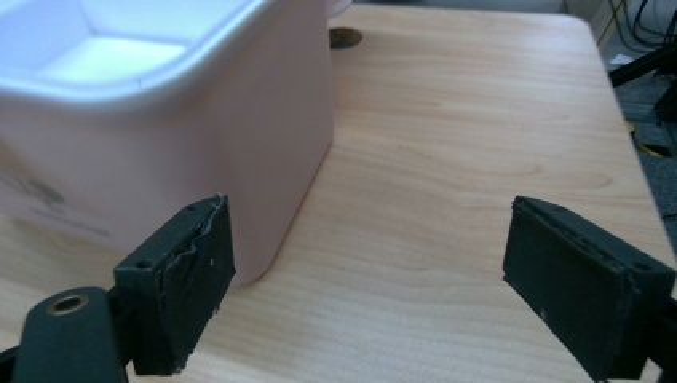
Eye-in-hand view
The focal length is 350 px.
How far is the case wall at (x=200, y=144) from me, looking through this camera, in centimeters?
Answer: 12.1 centimeters
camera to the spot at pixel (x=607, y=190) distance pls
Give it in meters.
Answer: 0.218 meters
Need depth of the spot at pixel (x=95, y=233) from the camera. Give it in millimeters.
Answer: 182 millimeters
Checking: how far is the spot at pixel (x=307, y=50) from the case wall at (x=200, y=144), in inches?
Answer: 3.6 inches
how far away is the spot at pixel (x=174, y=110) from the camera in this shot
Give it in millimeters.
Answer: 106 millimeters
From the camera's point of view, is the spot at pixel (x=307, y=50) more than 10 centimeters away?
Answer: yes
